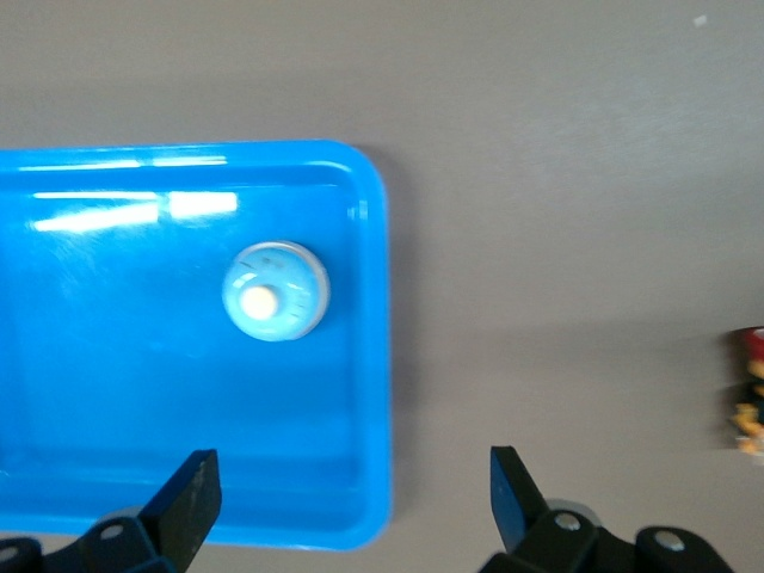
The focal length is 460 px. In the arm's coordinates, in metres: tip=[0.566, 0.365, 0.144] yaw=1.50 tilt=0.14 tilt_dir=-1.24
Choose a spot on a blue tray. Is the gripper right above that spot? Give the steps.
Blue tray: pixel (131, 370)
Going straight down, the gripper lands at: (388, 355)
Gap right in the picture ≈ -0.187 m
Gap up in the picture ≈ -0.024 m
Picture right, in the arm's axes = (cos(yaw), sin(yaw)) = (cos(1.50), sin(1.50)) = (0.071, 0.997)
Picture up, in the arm's axes = (-sin(yaw), cos(yaw)) = (-0.997, 0.071)
Move = gap right * picture right + gap up * picture up = -0.187 * (0.071, 0.997) + (-0.024) * (-0.997, 0.071) = (0.011, -0.188) m
Target = tip + move = (0.566, 0.365) + (0.011, -0.188) = (0.577, 0.177) m
Length of the move = sqrt(0.011^2 + (-0.188)^2) = 0.188 m
Lined up (within 0.02 m)? 0.188 >= 0.02, so no
